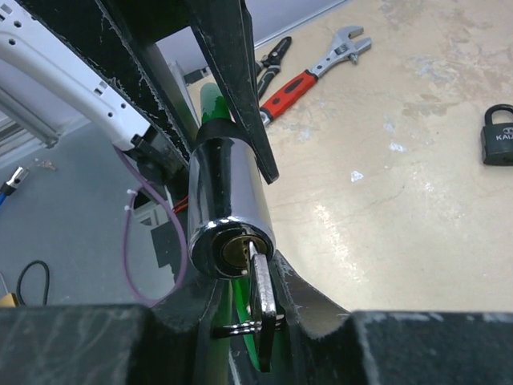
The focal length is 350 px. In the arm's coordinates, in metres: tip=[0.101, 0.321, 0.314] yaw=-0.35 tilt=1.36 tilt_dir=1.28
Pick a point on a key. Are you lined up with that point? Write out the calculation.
Key: at (259, 277)
Spot straight below the gripper: (250, 258)
Gap right in the picture ≈ 0.020 m
Gap up in the picture ≈ -0.027 m
Picture right, in the arm's axes = (cos(yaw), sin(yaw)) = (cos(-0.35), sin(-0.35)) = (0.939, -0.343)
Picture up, in the arm's axes = (-sin(yaw), cos(yaw)) = (0.343, 0.939)
Move = gap right × picture right + gap up × picture up = 0.020 × (0.939, -0.343) + (-0.027) × (0.343, 0.939) = (0.010, -0.032) m
New position = tip + move = (0.101, 0.321) + (0.010, -0.032) = (0.111, 0.289) m
Length of the move = √(0.010² + (-0.032)²) = 0.034 m
Lined up (within 0.02 m)? 0.034 ≥ 0.02, so no
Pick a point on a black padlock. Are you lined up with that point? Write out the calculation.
Black padlock: at (511, 140)
Spot straight below the gripper: (250, 258)
Gap right in the picture ≈ 0.242 m
Gap up in the picture ≈ 0.214 m
Picture right, in the arm's axes = (cos(yaw), sin(yaw)) = (cos(-0.35), sin(-0.35)) = (0.939, -0.343)
Picture up, in the arm's axes = (-sin(yaw), cos(yaw)) = (0.343, 0.939)
Move = gap right × picture right + gap up × picture up = 0.242 × (0.939, -0.343) + 0.214 × (0.343, 0.939) = (0.301, 0.118) m
New position = tip + move = (0.101, 0.321) + (0.301, 0.118) = (0.402, 0.439) m
Length of the move = √(0.301² + 0.118²) = 0.323 m
Lined up (within 0.02 m)? 0.323 ≥ 0.02, so no
